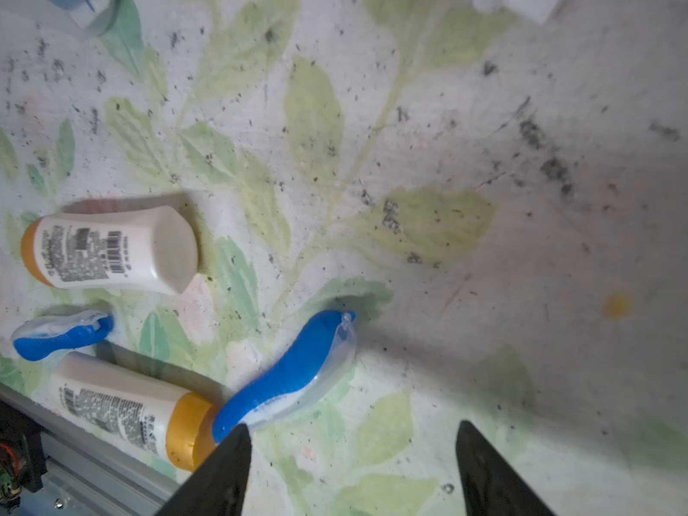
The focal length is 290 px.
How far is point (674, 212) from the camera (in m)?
0.084
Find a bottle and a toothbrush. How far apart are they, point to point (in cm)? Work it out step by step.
Bottle: at (131, 250), depth ≈ 12.9 cm
Toothbrush: at (314, 362), depth ≈ 11.8 cm
Difference across the image ≈ 9.4 cm
Depth difference = 12.9 − 11.8 = 1.1 cm
Straight-line distance = √(difference across the image² + depth difference²) = √(9.4² + 1.1²) = 9.5 cm
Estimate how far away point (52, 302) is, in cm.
21.0
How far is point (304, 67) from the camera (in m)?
0.113
